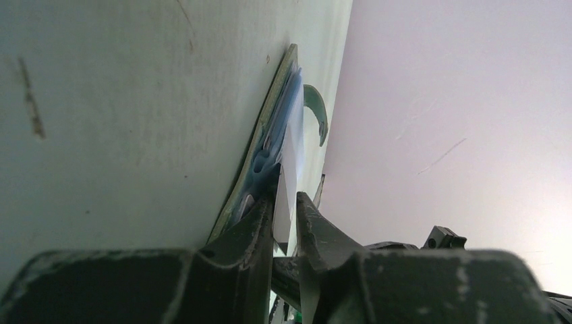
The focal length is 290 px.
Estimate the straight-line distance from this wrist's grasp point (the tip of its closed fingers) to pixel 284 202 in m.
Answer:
0.014

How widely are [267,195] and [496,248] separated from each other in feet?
2.615

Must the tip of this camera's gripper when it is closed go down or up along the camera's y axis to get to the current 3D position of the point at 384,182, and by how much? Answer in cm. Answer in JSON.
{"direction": "down", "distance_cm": 3.1}

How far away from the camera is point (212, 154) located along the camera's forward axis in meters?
0.096

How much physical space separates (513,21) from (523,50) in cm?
6.0

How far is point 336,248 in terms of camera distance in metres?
0.077

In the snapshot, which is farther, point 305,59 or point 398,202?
point 398,202

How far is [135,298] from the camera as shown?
3.1 centimetres

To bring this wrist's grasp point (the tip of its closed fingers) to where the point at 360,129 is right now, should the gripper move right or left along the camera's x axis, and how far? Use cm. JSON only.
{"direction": "right", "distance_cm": 18.0}

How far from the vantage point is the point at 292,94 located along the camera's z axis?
0.146m

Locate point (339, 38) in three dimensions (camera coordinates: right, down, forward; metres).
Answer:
(0.083, -0.200, 0.463)

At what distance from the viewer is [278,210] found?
0.130 m

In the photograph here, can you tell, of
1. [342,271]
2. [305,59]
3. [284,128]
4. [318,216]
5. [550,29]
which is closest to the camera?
[342,271]

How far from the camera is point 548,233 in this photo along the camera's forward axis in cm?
66.5

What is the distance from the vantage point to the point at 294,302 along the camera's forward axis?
5.62 inches

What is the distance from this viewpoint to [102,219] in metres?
0.055

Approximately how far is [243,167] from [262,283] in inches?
2.00

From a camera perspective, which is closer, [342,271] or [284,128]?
[342,271]

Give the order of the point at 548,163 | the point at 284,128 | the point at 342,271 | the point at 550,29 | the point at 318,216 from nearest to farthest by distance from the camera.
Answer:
the point at 342,271 < the point at 318,216 < the point at 284,128 < the point at 550,29 < the point at 548,163

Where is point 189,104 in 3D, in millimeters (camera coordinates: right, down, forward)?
(-26, -15, 76)

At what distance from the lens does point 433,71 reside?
63.0 centimetres

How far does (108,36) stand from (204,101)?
0.119 ft

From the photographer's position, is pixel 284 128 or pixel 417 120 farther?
pixel 417 120

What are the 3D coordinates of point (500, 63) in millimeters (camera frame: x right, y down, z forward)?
(442, -207, 594)

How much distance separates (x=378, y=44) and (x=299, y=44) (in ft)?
1.729

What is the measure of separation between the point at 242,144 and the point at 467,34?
66.6cm

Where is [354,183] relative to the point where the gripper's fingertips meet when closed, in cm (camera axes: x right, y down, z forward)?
(17.5, 3.4, 60.2)
